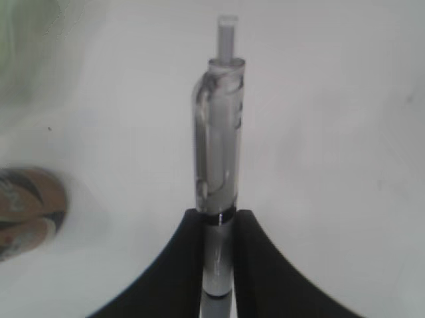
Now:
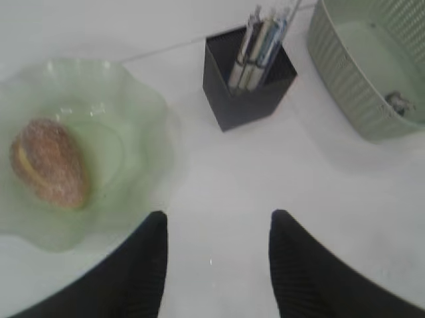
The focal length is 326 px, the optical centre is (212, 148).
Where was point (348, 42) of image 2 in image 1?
out of view
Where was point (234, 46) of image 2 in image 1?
out of view
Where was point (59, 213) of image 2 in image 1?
out of view
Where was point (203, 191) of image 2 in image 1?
[137, 43]
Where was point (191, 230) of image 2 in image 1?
[123, 101]
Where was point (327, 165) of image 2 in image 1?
out of view
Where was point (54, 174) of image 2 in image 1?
out of view
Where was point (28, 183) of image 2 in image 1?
out of view
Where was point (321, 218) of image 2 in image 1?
[319, 71]
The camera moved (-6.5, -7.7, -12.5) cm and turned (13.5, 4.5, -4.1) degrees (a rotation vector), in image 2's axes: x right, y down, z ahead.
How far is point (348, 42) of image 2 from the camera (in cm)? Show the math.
Match in image 1: out of view, so can't triangulate
Estimated depth ≈ 46.3 cm
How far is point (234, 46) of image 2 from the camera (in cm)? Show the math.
Match in image 1: out of view, so can't triangulate
Estimated depth ≈ 34.8 cm
